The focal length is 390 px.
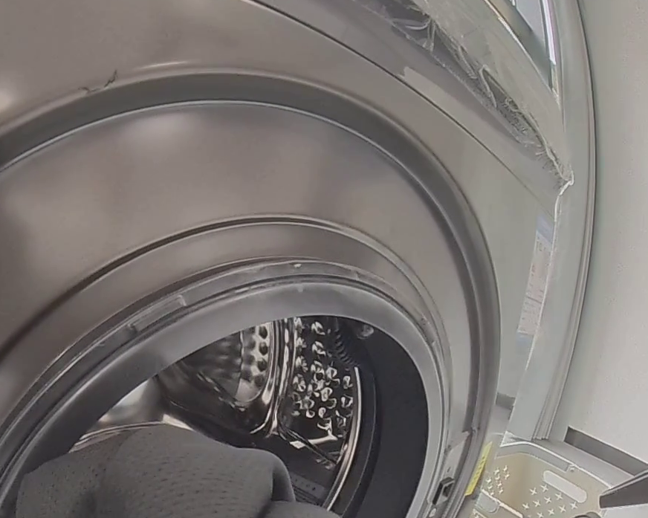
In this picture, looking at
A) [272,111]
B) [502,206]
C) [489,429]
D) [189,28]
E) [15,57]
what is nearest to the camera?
[15,57]

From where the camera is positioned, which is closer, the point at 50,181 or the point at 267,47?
the point at 50,181

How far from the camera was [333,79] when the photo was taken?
158 millimetres

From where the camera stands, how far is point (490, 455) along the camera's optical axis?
1.148ft

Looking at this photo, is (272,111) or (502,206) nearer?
(272,111)

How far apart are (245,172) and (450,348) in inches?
7.47

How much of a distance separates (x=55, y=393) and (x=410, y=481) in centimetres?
26.9

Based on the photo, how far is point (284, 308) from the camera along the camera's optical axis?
15.6 cm

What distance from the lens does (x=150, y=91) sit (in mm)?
111

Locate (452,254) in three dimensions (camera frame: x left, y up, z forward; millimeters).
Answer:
(-76, 5, 245)

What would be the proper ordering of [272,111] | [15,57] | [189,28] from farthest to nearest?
[272,111] > [189,28] > [15,57]

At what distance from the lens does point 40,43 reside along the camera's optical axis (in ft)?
0.28

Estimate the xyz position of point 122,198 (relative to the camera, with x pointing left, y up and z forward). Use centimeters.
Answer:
(6.0, 2.2, 11.2)

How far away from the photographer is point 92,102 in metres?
0.10

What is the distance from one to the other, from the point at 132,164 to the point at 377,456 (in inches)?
11.59

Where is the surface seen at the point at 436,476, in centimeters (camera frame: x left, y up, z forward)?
(-10.1, -16.3, 28.9)

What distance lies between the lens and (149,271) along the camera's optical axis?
0.392ft

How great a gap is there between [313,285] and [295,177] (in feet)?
0.14

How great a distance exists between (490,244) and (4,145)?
26.7 cm

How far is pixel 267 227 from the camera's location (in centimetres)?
15.4

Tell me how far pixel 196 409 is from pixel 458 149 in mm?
409

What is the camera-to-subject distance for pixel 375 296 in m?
0.20

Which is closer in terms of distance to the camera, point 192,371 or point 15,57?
point 15,57
